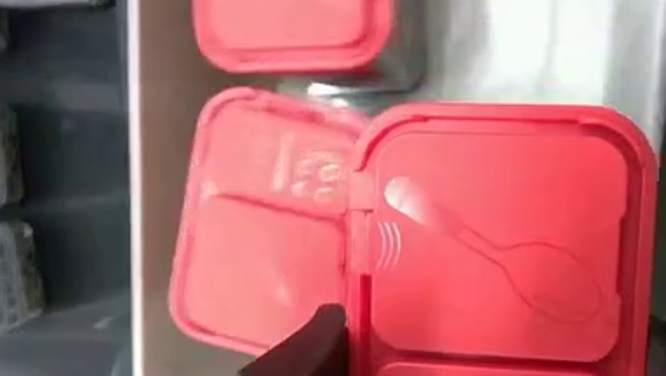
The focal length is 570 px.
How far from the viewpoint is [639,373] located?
7.9 cm

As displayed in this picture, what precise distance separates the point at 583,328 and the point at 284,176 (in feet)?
0.265

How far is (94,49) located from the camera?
24.8 centimetres

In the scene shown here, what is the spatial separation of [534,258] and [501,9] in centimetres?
14.5

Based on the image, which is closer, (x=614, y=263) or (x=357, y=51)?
(x=614, y=263)

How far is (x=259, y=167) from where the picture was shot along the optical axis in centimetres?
14.1

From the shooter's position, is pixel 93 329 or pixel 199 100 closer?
pixel 199 100

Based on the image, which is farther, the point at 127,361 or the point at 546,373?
the point at 127,361

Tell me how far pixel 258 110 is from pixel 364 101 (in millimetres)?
75

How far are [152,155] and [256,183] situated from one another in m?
0.038

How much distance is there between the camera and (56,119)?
25.4 cm

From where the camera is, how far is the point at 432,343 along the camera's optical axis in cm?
8.6

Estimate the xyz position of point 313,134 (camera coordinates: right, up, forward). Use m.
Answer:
(-0.004, 0.012, 0.137)

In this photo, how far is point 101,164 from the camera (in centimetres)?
25.0

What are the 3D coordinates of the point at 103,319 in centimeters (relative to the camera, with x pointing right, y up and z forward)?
(-9.6, -5.6, 25.3)

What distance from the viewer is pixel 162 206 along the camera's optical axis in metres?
0.165

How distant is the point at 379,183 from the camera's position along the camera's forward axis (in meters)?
0.089

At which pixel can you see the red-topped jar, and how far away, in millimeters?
(501, 308), 83 millimeters
